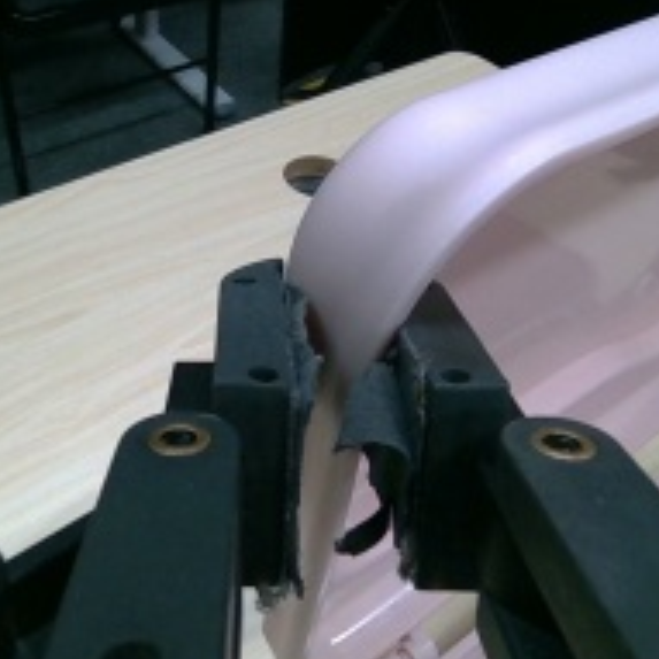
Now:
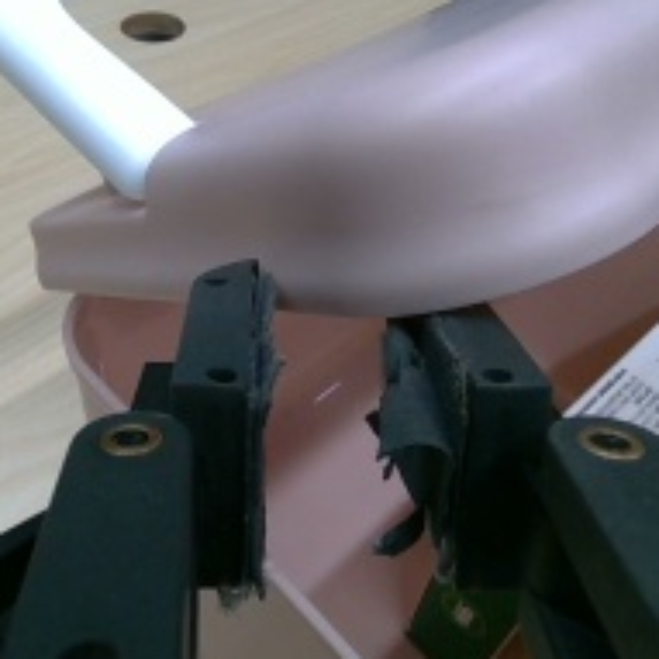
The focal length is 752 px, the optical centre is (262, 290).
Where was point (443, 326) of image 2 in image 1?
on the gripper
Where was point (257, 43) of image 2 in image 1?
hidden
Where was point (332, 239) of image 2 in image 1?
moved
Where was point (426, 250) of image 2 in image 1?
moved
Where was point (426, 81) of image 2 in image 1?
moved
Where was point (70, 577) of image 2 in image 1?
on the gripper
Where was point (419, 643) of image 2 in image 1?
out of view
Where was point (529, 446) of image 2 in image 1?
on the gripper
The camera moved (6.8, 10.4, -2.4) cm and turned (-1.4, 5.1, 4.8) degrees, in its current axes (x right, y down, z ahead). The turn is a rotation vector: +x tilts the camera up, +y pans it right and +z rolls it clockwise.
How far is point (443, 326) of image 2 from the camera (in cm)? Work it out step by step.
Match in image 1: it moves with the camera, so can't triangulate
Estimated depth ≈ 8.9 cm
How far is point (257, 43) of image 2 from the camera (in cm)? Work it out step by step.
Match in image 1: hidden, so can't triangulate
Estimated depth ≈ 57.2 cm
